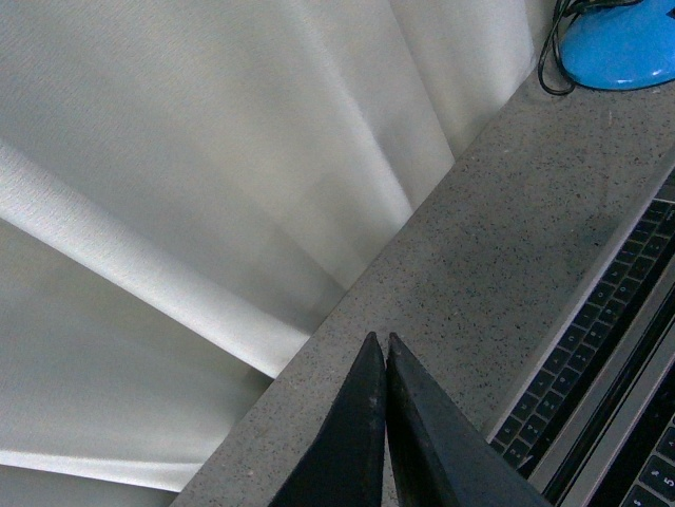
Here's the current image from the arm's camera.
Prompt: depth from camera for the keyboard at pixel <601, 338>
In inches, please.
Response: Somewhere near 10.8 inches.

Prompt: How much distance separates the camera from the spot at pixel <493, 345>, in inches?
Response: Close to 12.2 inches.

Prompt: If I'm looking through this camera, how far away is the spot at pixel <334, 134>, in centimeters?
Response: About 33.1 centimeters.

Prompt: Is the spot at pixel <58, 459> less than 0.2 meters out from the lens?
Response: No

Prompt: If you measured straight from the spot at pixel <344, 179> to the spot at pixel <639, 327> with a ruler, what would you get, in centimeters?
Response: It comes to 24.1 centimeters.

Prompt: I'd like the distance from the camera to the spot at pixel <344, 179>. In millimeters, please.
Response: That's 366 millimeters.

